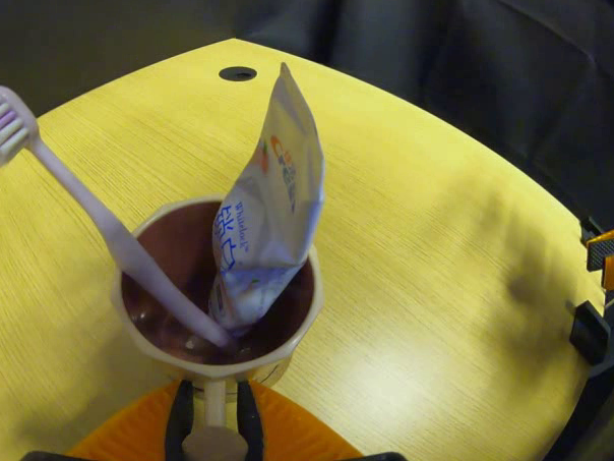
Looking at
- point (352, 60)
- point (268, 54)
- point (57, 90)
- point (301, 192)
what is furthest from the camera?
point (352, 60)

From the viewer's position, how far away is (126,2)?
0.25 meters

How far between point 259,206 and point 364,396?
16.9cm

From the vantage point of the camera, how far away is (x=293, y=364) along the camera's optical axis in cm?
19.8

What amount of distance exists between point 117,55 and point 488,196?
501 millimetres

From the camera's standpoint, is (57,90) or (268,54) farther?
(268,54)

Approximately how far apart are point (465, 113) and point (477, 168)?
39.9 centimetres

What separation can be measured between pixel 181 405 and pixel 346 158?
292mm

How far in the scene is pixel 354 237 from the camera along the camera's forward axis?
0.27 meters

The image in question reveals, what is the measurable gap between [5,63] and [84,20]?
0.10 meters

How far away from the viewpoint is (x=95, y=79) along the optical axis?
31.9 cm

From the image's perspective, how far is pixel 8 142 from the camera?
0.07 metres

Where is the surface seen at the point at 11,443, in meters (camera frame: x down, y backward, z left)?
(0.173, -0.105, 0.188)

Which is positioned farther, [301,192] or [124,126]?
[124,126]

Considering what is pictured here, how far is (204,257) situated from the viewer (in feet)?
0.50

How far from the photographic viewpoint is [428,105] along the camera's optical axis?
0.71 m

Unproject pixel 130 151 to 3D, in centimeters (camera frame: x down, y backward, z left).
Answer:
(-9.5, -28.7, 17.4)

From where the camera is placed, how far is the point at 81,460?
0.05 m

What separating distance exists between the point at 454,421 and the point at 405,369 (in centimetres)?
7.3

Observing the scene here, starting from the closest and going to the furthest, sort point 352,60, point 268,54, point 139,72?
point 139,72 → point 268,54 → point 352,60

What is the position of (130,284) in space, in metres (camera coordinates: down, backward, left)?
(0.023, -0.108, 0.065)

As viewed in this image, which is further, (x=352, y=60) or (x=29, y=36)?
(x=352, y=60)

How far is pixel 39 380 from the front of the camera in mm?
145
